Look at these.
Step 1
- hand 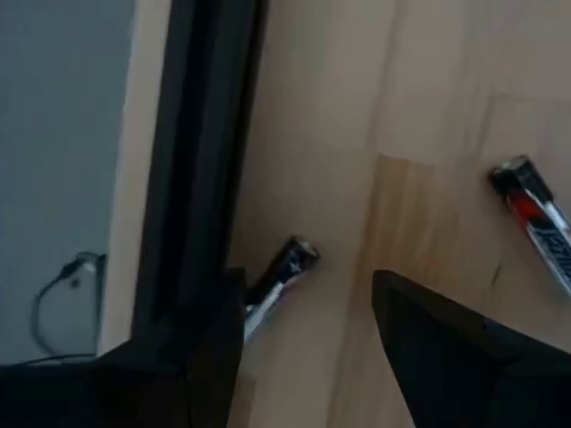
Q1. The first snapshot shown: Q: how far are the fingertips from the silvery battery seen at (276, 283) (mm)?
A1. 10 mm

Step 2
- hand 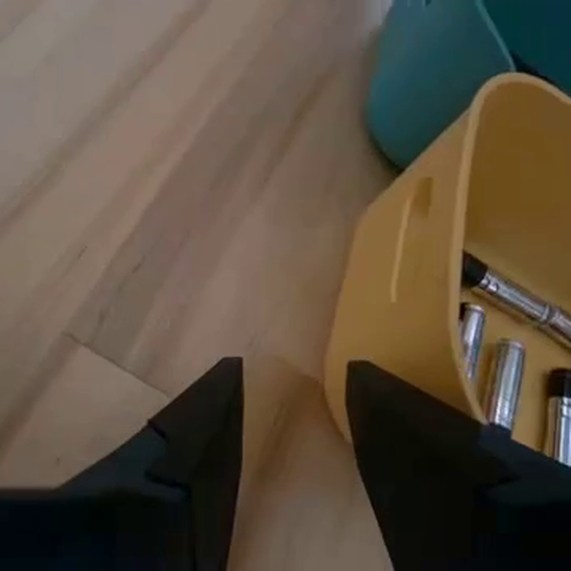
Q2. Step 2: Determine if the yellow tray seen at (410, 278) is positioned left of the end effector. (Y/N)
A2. N

